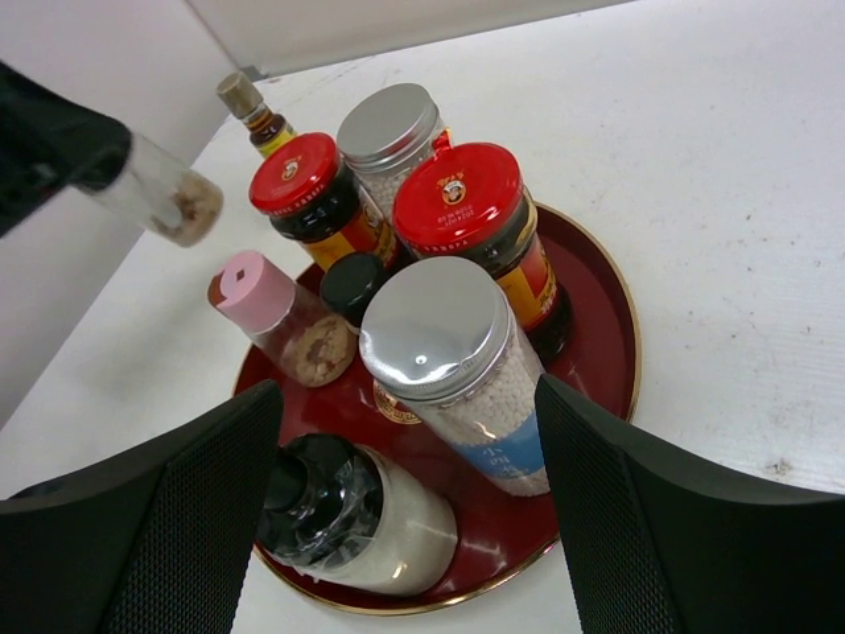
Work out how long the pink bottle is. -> Approximately 11.4 centimeters.
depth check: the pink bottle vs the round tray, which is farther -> The pink bottle.
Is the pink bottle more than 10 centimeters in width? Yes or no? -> No.
